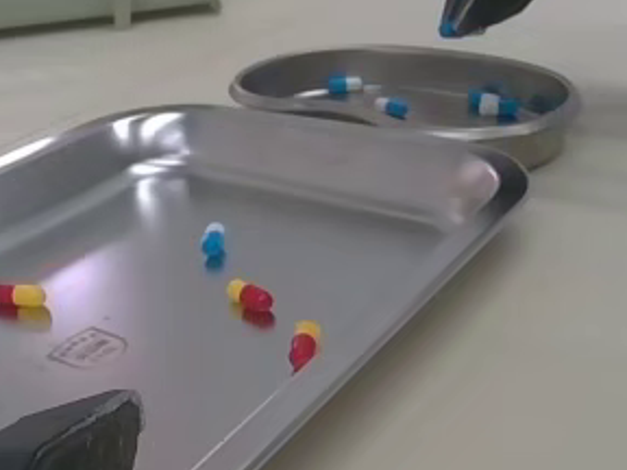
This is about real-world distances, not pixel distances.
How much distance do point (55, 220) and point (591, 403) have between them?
0.785 ft

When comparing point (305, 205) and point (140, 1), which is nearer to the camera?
point (305, 205)

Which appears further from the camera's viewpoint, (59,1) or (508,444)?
(59,1)

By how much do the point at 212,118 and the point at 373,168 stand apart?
8.6 cm

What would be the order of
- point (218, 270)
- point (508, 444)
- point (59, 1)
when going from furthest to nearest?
1. point (59, 1)
2. point (218, 270)
3. point (508, 444)

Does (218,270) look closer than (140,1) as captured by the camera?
Yes

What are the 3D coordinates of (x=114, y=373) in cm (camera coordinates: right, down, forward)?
(-6.1, 4.3, 26.5)

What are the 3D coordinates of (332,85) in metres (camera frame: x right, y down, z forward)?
(0.011, -0.081, 0.488)

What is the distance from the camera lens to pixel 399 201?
0.35m

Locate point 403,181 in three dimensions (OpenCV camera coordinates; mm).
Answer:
(37, -21, 347)

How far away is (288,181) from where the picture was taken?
1.239 feet

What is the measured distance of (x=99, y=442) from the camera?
8.7 cm

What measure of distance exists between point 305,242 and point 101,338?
0.09 meters

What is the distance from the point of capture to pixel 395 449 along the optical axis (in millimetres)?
225

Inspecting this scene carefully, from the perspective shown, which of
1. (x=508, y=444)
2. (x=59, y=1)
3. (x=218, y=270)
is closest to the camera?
(x=508, y=444)

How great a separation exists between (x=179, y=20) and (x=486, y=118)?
351 millimetres

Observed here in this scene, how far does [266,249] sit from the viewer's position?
1.095ft

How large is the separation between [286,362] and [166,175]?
0.17 meters

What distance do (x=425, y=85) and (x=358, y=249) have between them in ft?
0.56

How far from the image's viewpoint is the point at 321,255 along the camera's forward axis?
0.32 m

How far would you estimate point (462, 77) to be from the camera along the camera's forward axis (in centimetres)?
45.3

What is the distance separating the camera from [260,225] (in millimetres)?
354

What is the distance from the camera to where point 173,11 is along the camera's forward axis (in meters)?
0.73
